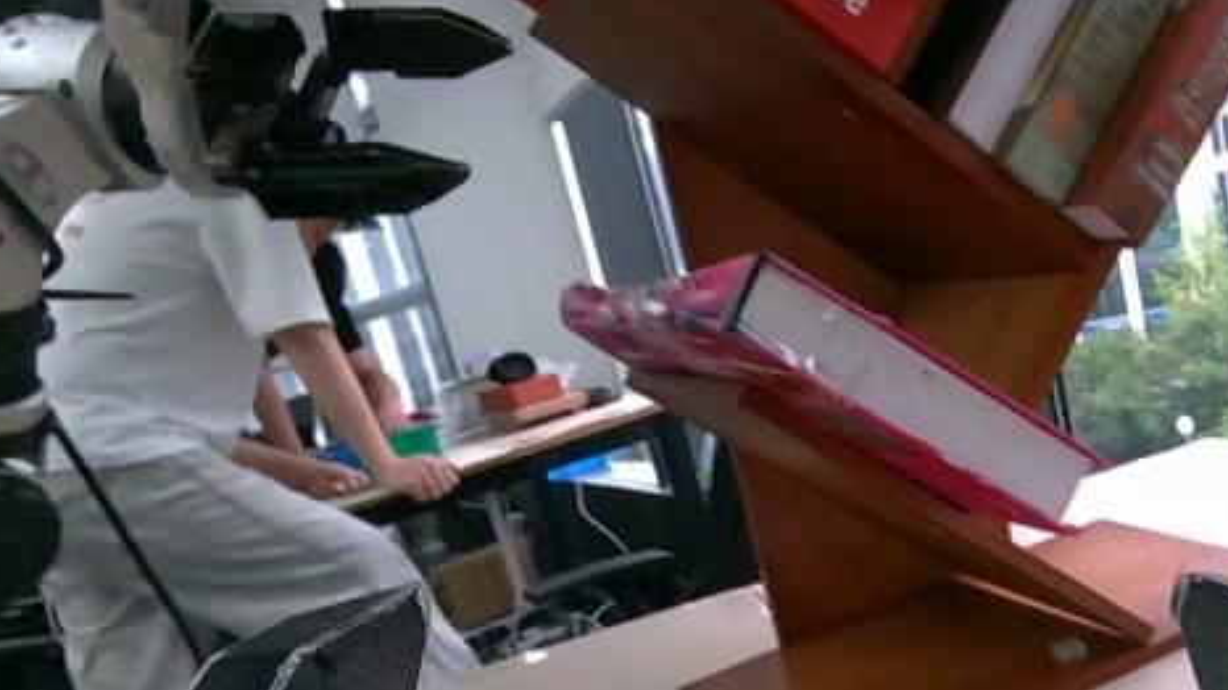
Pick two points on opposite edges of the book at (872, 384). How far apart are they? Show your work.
Physical span ≈ 17.4 cm
Edge pixels: (640, 284), (1083, 475)
Span in pixels = √((1083 - 640)² + (475 - 284)²) = 482 px
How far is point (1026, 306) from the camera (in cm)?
46.2
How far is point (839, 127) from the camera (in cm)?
42.7
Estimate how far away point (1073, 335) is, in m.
0.430
